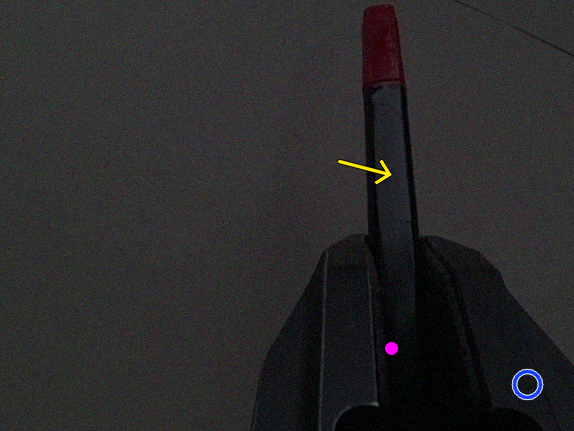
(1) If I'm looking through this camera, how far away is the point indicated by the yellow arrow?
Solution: About 10 centimetres
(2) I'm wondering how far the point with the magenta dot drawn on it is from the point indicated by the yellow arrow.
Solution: About 3 centimetres
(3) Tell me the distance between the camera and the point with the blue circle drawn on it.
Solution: About 6 centimetres
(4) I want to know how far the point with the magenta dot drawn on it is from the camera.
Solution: About 8 centimetres
